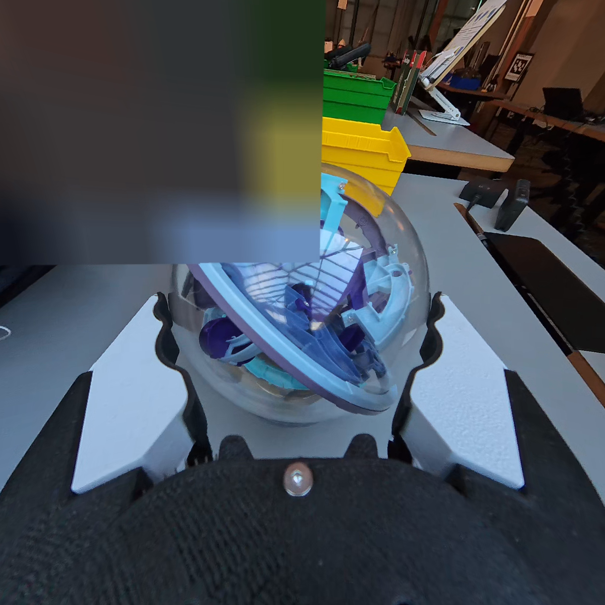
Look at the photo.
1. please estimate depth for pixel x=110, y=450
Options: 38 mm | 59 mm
59 mm
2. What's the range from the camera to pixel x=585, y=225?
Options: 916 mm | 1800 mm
1800 mm
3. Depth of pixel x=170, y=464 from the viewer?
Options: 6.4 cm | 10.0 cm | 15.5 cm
6.4 cm
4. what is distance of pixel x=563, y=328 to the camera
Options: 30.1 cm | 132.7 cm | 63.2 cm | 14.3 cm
30.1 cm
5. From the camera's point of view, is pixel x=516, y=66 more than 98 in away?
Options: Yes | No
Yes
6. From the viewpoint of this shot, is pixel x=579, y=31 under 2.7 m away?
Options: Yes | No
No
